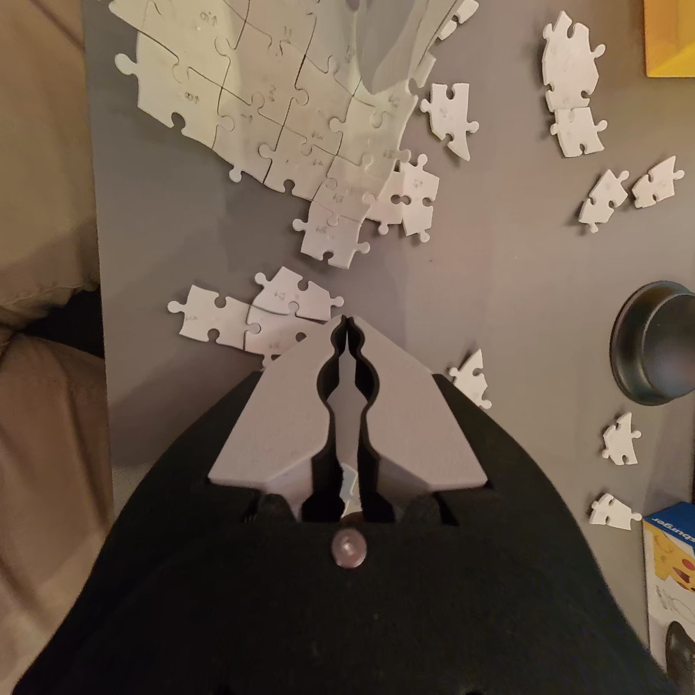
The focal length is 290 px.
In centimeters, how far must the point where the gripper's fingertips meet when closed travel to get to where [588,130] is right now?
19.5

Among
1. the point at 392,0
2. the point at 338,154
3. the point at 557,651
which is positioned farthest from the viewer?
the point at 338,154

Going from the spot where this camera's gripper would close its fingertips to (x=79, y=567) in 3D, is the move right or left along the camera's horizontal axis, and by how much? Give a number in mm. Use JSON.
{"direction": "left", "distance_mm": 165}

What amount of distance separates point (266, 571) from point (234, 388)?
52 millimetres

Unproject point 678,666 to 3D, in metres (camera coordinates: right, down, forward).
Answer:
(0.250, 0.241, 0.221)

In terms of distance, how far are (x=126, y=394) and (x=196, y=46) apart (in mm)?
153

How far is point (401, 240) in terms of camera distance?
166 mm

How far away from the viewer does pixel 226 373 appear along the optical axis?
0.151 m

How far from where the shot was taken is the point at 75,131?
6.56 inches

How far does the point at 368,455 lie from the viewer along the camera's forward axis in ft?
0.240

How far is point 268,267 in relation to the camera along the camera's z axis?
0.151 m

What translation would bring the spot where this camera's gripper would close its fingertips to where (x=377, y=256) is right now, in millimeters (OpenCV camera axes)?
(16, -36, 11)

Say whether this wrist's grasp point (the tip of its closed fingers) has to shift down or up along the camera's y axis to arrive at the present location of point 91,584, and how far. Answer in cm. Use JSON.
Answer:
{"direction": "down", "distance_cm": 5.4}

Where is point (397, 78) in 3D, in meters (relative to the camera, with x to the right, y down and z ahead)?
(0.020, -0.104, 0.113)

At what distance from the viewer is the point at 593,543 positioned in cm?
21.7

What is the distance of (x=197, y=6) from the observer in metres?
0.111

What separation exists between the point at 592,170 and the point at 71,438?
0.379m

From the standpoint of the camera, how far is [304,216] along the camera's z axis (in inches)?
6.00

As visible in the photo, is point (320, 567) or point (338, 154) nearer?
point (320, 567)

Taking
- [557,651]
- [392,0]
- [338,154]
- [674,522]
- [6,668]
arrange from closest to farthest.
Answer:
[557,651]
[392,0]
[338,154]
[6,668]
[674,522]

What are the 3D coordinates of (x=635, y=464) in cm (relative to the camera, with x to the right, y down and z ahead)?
(21.7, 8.9, 22.0)

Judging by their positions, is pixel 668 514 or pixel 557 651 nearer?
pixel 557 651

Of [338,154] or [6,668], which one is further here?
[6,668]

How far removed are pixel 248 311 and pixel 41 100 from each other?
161mm

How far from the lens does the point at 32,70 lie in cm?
15.3

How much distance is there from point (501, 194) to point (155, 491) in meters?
0.216

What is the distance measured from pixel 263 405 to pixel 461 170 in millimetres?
173
